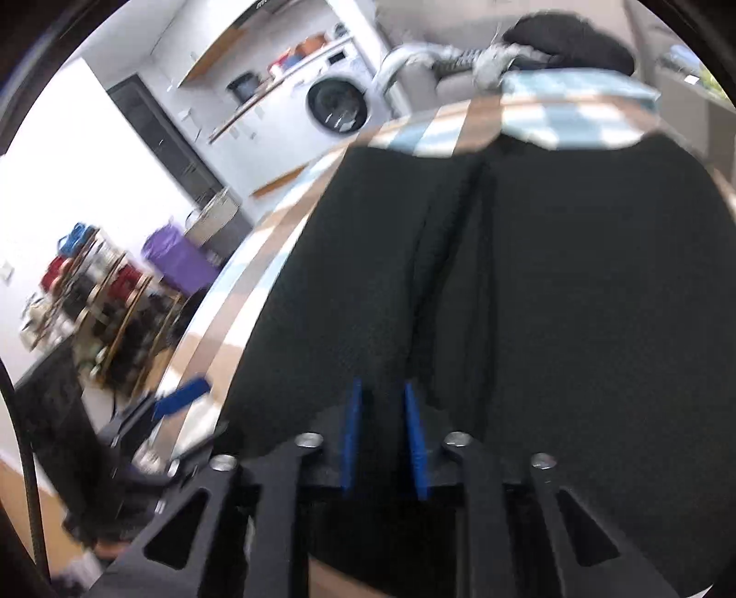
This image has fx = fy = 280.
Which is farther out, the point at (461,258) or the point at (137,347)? The point at (137,347).
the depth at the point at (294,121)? 182.0 centimeters.
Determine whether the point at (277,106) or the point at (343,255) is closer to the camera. The point at (343,255).
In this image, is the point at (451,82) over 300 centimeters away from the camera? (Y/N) N.
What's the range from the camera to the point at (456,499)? 6.2 centimeters.
